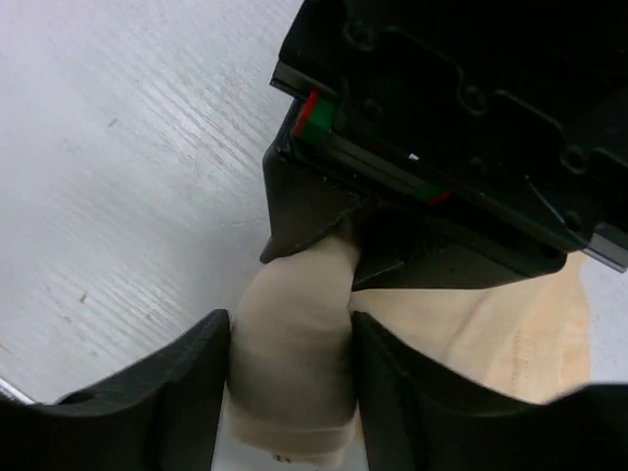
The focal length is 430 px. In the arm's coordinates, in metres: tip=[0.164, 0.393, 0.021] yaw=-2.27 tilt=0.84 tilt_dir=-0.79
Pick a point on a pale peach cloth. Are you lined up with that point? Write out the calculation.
Pale peach cloth: at (514, 337)
Spot straight below the gripper: (282, 313)
Offset right in the picture ≈ 0.102 m
Offset up in the picture ≈ -0.015 m
Picture right, in the arm's axes = (cos(yaw), sin(yaw)) = (cos(-2.27), sin(-2.27)) = (-0.644, -0.765)
Picture up, in the arm's axes = (-sin(yaw), cos(yaw)) = (0.765, -0.644)
Move = offset right × picture right + offset up × picture up = 0.102 × (-0.644, -0.765) + (-0.015) × (0.765, -0.644) = (-0.077, -0.068) m
Target = tip + move = (0.164, 0.393) + (-0.077, -0.068) = (0.087, 0.325) m
Distance to move = √((-0.077)² + (-0.068)²) = 0.103 m
Lined up (within 0.02 m)? 0.103 ≥ 0.02, so no
